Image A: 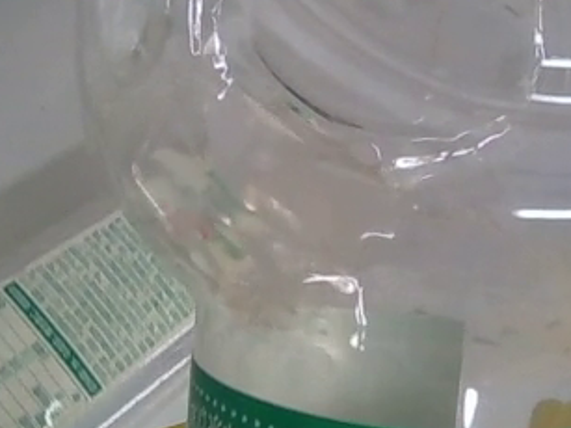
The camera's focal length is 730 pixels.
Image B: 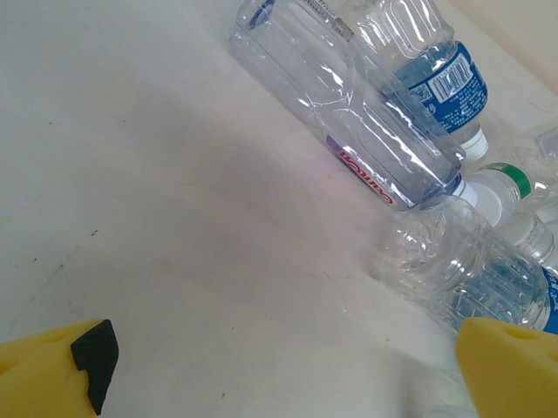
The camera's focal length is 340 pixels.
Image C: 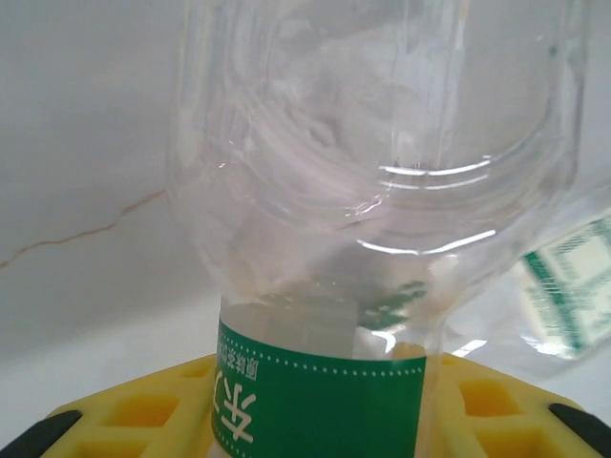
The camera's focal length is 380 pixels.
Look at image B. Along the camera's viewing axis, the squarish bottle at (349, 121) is 19.8 cm out.
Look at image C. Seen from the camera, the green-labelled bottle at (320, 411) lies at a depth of 5.3 cm.
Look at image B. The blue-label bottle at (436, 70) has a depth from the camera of 22.6 cm.
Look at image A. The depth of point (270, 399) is 5.4 cm.
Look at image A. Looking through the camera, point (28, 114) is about 29.3 cm away.
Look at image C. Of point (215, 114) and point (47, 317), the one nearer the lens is point (47, 317).
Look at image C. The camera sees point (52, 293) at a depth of 13.7 cm.
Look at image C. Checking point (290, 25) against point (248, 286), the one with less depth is point (248, 286).
